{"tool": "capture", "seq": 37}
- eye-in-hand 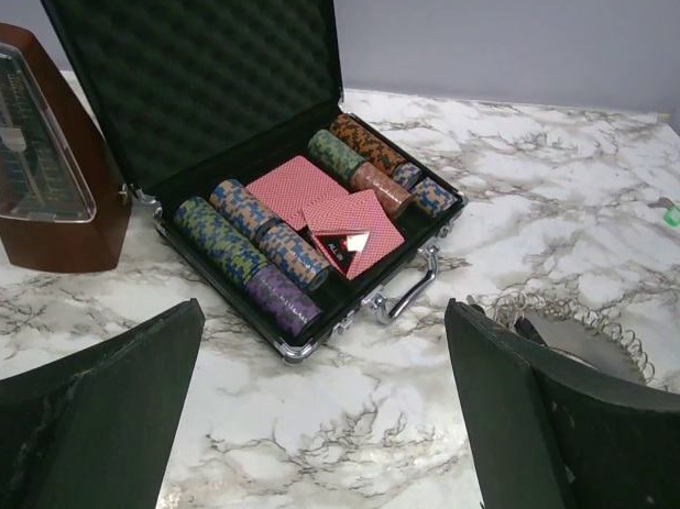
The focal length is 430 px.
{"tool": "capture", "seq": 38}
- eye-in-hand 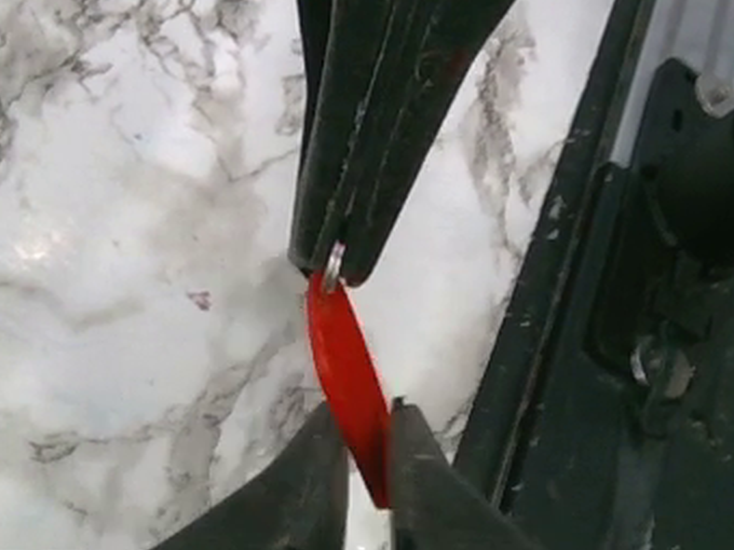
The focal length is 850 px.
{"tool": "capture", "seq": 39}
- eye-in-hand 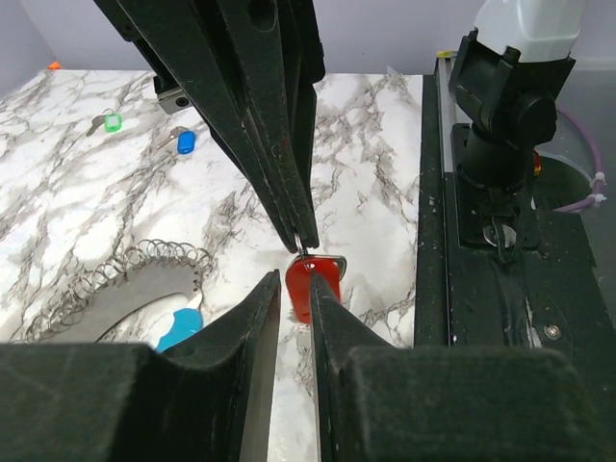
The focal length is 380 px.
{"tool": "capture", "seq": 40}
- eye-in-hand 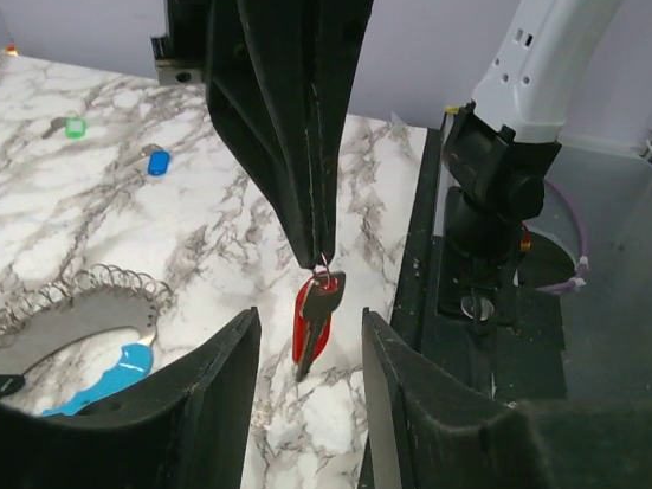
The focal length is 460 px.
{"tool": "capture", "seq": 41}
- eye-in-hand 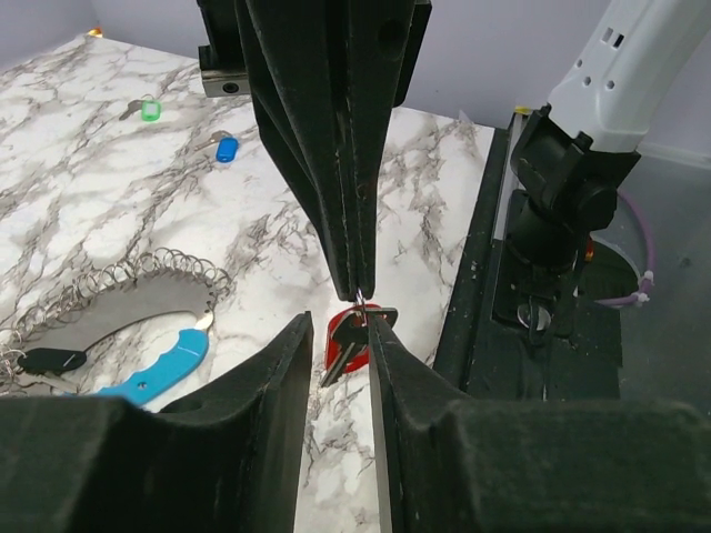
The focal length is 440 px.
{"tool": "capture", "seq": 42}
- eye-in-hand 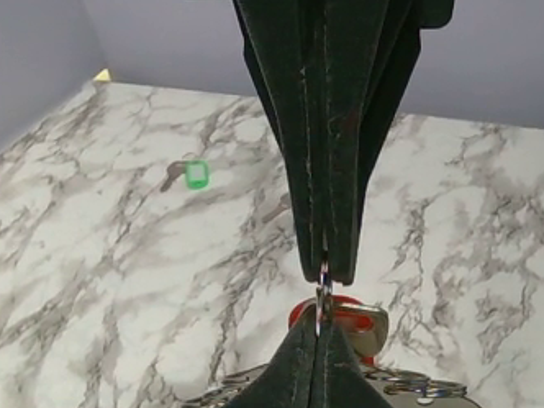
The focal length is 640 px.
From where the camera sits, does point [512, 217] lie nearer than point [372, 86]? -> No
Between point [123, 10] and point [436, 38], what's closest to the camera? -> Point [436, 38]
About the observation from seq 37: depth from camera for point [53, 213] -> ~36.8 centimetres
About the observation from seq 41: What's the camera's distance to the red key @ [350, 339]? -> ~16.0 centimetres
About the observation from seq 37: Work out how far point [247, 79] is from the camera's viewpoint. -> ~47.2 centimetres
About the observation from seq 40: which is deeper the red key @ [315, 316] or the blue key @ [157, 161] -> The blue key
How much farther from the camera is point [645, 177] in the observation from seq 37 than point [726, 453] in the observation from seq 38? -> 33.5 centimetres
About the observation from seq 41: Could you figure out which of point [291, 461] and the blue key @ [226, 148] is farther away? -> The blue key @ [226, 148]
